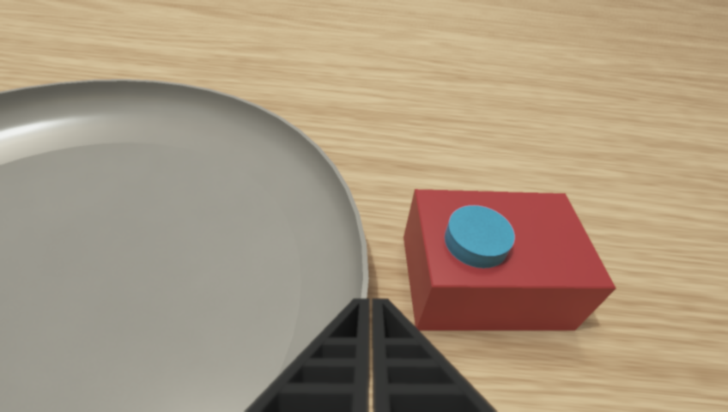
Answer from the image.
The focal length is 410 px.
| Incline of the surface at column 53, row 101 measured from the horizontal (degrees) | 67 |
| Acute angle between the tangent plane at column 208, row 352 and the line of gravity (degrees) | 90 |
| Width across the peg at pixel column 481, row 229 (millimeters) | 23 |
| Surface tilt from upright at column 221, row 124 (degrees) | 51 |
